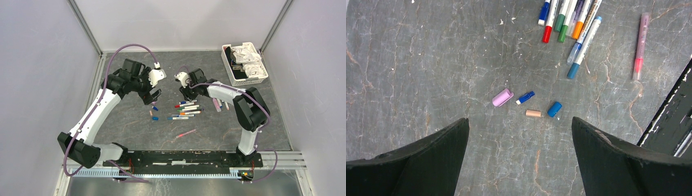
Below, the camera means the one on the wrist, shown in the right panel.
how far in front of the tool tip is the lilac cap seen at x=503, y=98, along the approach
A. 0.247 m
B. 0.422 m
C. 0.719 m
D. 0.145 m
D. 0.145 m
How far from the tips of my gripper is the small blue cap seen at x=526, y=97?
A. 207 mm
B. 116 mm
A. 207 mm
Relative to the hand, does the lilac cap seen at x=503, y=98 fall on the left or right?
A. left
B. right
A. left
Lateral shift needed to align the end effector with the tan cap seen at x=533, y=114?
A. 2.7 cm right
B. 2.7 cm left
A. 2.7 cm right
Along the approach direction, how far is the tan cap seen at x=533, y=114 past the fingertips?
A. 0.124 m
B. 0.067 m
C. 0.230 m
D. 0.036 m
A. 0.124 m
